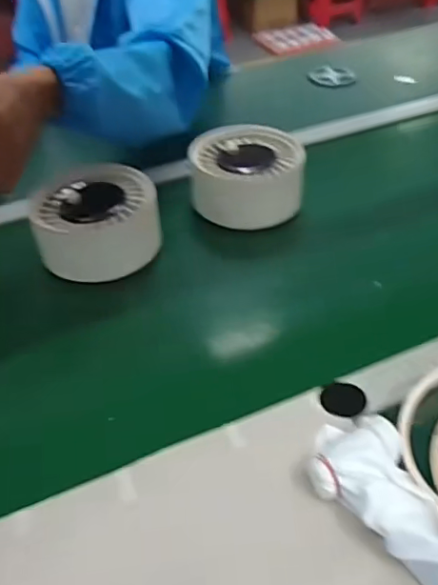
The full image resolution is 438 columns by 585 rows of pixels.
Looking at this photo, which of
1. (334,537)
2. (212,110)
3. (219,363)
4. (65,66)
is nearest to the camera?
(334,537)

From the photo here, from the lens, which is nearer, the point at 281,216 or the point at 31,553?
the point at 31,553

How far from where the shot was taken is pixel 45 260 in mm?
609

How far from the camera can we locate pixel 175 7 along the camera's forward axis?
773 mm

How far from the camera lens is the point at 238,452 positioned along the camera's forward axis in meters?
0.437

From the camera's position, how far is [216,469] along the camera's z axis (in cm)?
42.9

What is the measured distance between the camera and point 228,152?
2.269 feet

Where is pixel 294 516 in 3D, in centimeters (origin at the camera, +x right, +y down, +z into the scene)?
(5.6, 16.7, 40.4)

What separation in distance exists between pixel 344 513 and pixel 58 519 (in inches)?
8.34

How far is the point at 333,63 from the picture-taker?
1023mm

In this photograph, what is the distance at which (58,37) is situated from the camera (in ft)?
3.355

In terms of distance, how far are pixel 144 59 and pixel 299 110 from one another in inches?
18.26

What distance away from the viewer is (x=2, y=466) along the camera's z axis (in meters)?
0.664

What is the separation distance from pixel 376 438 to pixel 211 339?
41.5cm

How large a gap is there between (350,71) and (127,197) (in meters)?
0.611

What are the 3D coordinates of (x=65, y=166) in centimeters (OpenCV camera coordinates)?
(-26.7, -21.9, 94.5)

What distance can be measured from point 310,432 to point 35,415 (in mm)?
391

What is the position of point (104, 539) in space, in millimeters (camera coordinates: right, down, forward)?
(-84, 182, 400)

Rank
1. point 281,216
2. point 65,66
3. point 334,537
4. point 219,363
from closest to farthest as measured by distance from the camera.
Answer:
point 334,537
point 65,66
point 281,216
point 219,363

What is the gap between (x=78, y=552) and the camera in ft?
1.298

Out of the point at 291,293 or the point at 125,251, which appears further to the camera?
the point at 291,293

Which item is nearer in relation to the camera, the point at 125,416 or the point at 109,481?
the point at 109,481

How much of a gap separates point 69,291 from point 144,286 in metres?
0.096
